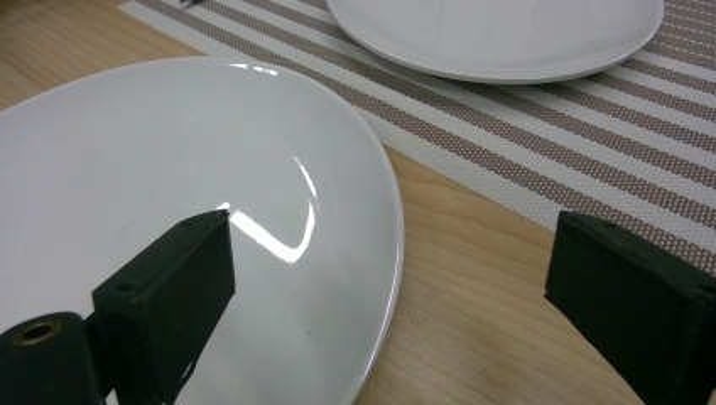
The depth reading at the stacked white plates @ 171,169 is 17cm.
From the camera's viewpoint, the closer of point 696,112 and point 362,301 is point 362,301.
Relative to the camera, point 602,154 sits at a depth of 17cm.
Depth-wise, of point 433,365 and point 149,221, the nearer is point 433,365.
